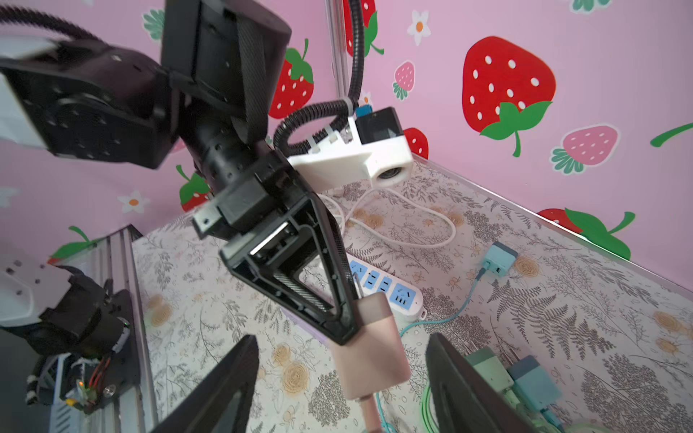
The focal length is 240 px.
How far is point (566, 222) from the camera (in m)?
0.492
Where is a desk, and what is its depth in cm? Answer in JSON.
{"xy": [562, 337], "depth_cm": 35.5}
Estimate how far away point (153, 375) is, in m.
0.390
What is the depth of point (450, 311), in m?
0.398
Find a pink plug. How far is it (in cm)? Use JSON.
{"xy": [374, 348], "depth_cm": 13.6}
